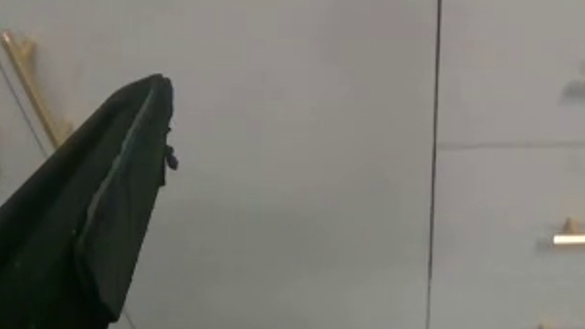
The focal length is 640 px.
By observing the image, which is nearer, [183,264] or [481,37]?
[481,37]

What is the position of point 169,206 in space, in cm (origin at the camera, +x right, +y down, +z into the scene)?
(-12.5, 4.2, 68.6)

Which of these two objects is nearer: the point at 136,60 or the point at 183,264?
the point at 136,60

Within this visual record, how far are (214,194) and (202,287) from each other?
0.174 meters

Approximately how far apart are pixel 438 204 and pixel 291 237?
165 millimetres

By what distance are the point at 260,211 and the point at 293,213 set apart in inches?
1.36

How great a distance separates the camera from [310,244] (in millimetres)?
705

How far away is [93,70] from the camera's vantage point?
0.565 m

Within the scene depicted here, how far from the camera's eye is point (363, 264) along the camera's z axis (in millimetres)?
720

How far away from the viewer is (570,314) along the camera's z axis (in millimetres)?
763

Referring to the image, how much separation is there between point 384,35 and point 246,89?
13.3 centimetres

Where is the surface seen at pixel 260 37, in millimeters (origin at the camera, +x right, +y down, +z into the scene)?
(-25, -105, 520)

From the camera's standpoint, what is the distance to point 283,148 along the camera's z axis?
0.607 meters

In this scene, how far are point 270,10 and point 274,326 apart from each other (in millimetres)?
466

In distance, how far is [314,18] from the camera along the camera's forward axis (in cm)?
49.9

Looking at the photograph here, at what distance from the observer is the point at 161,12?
1.680 ft

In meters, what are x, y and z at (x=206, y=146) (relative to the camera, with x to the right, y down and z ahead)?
(-0.079, -0.019, 0.616)

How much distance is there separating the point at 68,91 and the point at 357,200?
28.9 cm

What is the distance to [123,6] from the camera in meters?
0.512

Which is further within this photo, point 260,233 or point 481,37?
point 260,233

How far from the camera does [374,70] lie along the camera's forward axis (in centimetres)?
52.9
